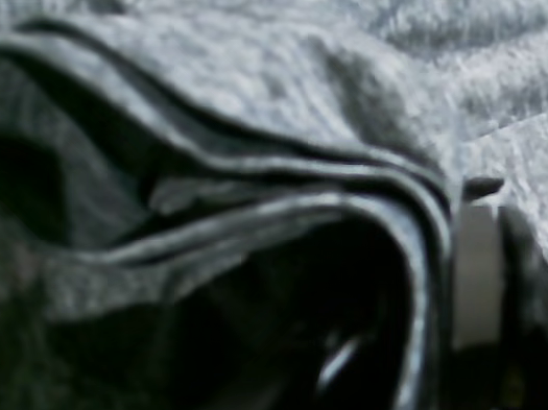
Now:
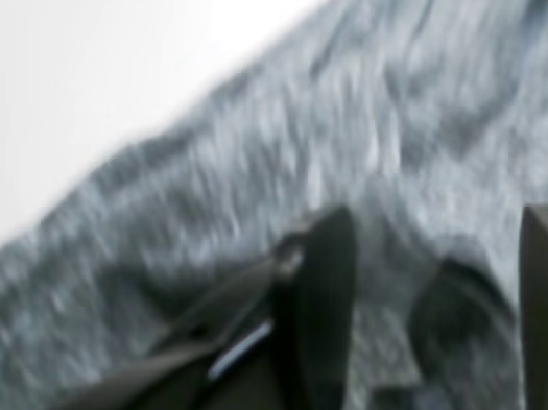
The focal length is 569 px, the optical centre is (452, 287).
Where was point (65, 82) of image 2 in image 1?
out of view
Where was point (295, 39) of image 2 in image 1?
out of view
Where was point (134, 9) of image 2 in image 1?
out of view
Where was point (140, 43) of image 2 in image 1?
out of view
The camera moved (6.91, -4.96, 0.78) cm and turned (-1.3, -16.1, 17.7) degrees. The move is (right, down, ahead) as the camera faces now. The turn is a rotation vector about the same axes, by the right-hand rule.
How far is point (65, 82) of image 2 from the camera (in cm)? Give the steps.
In image 1: out of view, so can't triangulate
Depth by eye ≈ 16.0 cm
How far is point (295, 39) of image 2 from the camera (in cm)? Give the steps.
In image 1: out of view, so can't triangulate
Depth by eye ≈ 16.7 cm
